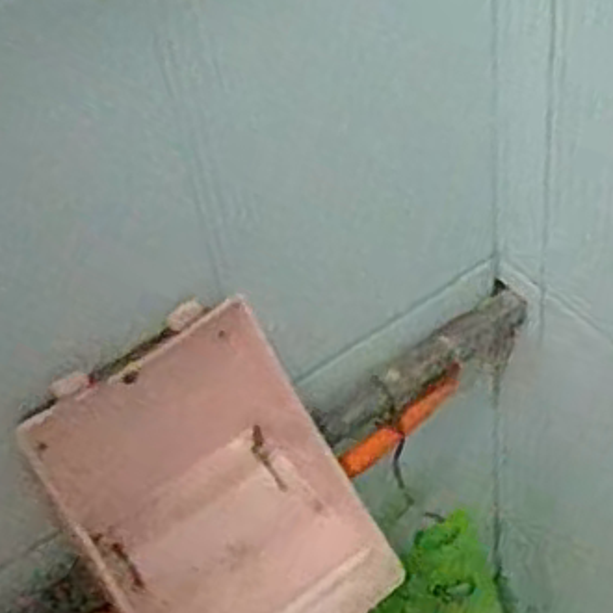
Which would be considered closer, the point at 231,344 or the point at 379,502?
the point at 231,344

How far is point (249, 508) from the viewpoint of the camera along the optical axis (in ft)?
2.061

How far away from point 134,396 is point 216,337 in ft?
0.175

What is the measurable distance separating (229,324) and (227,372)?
0.154 ft

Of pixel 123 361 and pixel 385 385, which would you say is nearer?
pixel 123 361

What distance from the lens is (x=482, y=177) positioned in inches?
26.59

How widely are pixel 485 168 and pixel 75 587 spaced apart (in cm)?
35.5

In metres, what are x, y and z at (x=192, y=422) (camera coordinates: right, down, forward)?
(-0.065, 0.067, 0.620)

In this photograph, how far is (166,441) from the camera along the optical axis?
2.015 feet

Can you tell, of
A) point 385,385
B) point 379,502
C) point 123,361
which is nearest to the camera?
point 123,361

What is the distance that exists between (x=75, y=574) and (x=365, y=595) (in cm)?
17.4

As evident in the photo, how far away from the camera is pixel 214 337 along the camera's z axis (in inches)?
23.00

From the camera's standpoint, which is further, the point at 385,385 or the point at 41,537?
the point at 385,385

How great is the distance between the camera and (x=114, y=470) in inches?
23.57

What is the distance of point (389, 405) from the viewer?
70.0cm

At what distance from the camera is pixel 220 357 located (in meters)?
0.605

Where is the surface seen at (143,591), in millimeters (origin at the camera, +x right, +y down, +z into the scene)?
(-90, 158, 603)

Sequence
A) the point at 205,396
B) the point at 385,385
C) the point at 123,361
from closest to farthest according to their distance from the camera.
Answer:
the point at 123,361 → the point at 205,396 → the point at 385,385

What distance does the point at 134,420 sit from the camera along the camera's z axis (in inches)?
23.14

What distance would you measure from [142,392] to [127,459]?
45mm

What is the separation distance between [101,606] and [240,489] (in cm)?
11.1

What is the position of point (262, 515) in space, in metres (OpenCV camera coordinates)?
(-0.025, 0.121, 0.626)

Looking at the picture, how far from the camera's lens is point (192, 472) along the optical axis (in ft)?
2.083
